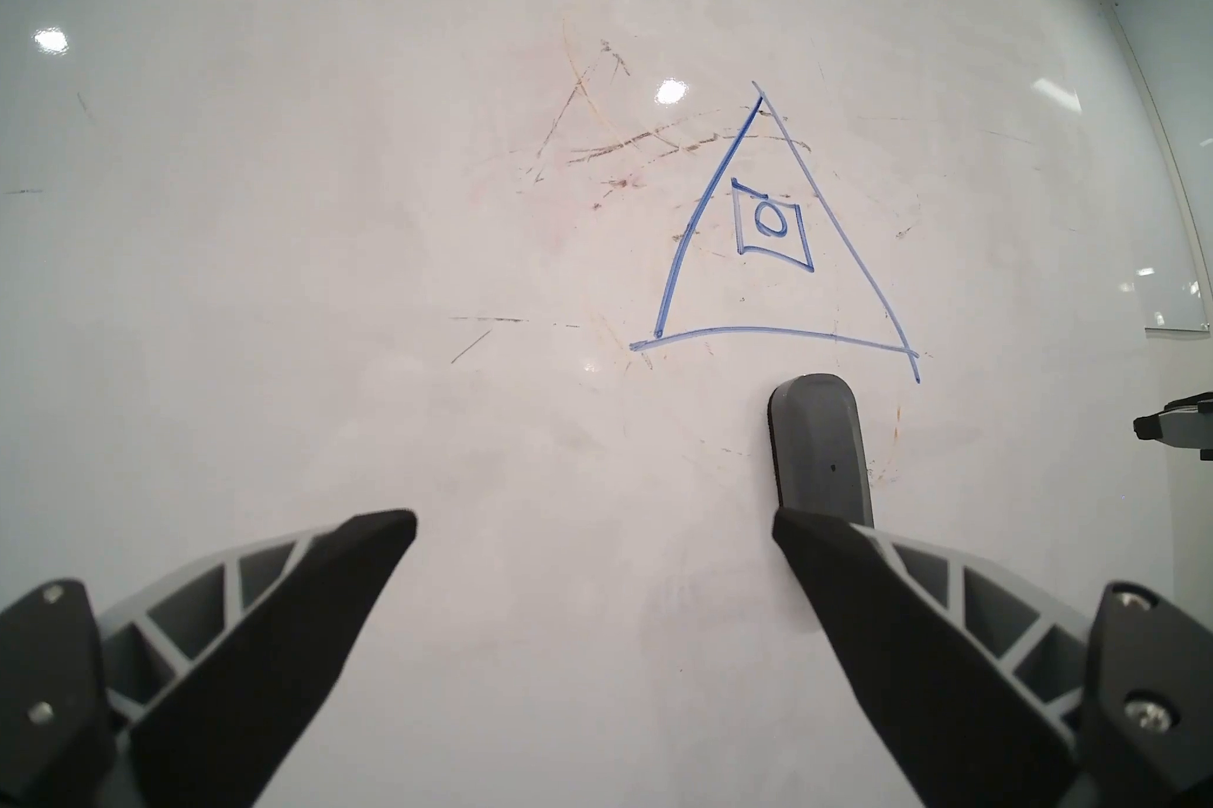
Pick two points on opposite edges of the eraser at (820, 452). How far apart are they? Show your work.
Physical span ≈ 5.8 cm
Opposite edges: (772, 459), (863, 447)
Span in pixels = √((863 − 772)² + (459 − 447)²) = 92 px
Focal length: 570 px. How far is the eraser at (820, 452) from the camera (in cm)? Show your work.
Distance = focal length × physical span ÷ span in pixels = 570 × 5.8 ÷ 92 = 35.9 cm
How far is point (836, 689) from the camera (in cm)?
33.1
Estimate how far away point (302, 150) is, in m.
0.279
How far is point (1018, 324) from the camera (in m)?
0.467
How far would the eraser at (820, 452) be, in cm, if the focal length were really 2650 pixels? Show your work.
Distance = focal length × physical span ÷ span in pixels = 2650 × 5.8 ÷ 92 = 167.1 cm
